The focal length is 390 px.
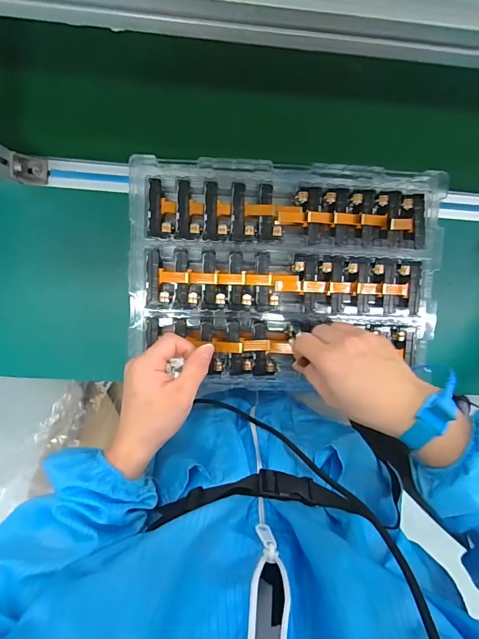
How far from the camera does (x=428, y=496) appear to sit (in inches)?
14.14

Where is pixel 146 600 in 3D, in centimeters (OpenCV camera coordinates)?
(-6.0, 18.2, 25.5)

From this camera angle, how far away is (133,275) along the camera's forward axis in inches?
18.71

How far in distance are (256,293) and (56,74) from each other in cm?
46.1

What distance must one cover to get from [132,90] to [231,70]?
18.9 cm

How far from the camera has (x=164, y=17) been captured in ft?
0.829

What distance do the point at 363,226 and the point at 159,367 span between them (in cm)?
29.7

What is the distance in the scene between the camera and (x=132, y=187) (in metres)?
0.456

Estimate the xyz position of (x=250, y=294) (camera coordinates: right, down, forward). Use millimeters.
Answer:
(14, -30, 487)

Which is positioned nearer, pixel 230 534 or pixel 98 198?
pixel 230 534

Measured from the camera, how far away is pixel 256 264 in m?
0.483

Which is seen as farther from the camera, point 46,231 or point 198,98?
point 198,98

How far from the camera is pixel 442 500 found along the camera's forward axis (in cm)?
34.9

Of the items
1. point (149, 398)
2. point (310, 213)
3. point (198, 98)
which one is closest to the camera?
point (149, 398)

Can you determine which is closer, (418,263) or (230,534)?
(230,534)

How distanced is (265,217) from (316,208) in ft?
0.207

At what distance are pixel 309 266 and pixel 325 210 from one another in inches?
2.84

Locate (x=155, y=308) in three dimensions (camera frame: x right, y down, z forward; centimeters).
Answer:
(-10.3, -1.4, 48.3)

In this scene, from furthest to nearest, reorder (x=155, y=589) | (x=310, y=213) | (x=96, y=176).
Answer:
(x=96, y=176), (x=310, y=213), (x=155, y=589)

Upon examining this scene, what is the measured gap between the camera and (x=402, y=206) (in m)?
0.479

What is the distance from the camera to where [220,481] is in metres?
0.413

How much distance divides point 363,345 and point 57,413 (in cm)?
95.1

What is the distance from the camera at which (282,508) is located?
357 millimetres
